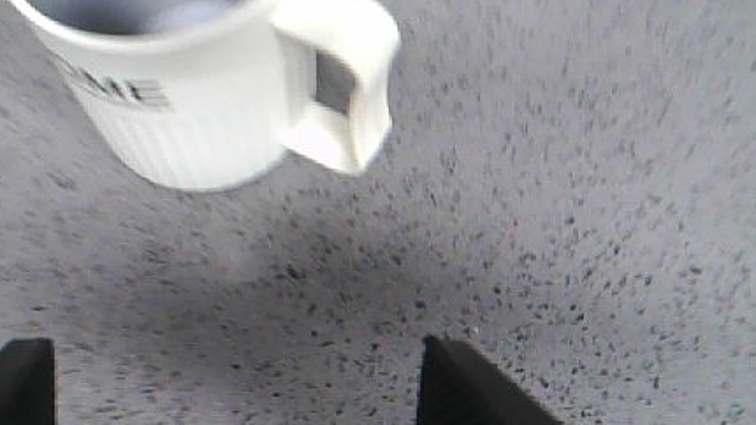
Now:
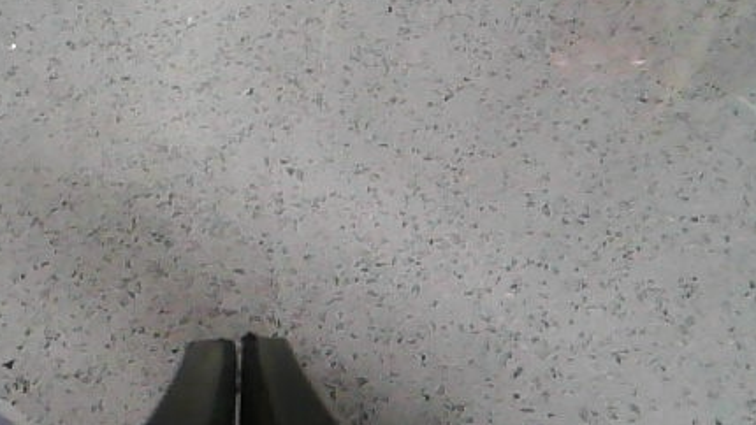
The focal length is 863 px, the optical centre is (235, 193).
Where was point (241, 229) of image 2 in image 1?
[30, 264]
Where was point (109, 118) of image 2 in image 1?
out of view
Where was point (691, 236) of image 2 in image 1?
[445, 104]
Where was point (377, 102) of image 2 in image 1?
hidden
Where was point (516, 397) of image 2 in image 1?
[315, 335]
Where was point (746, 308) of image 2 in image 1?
[506, 161]
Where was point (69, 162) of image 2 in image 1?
out of view
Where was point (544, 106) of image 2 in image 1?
hidden
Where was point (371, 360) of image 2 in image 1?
[180, 350]
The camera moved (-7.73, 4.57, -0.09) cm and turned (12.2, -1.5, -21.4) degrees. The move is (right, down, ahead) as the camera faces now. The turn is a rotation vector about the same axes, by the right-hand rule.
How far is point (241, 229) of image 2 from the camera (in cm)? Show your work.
Same point in image 1: (30, 264)
Lens distortion: small
With the camera's turn undone = (30, 264) rotated by (-12.2, 1.5, 21.4) degrees = (1, 370)
Parallax in x = 1 - 241 = -240 px
Pixels from centre = 1 - 235 = -234 px
Depth = (focal length * move right - pixels from centre * move ahead) / parallax = (863 * (-7.73) - (-234) * (-0.09)) / (-240) = (-6670.99 - 21.06) / (-240) = -6692.05 / (-240) = 27.9 cm
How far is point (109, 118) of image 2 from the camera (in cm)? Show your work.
Same point in image 1: out of view, so can't triangulate
Estimated depth: about 30.3 cm
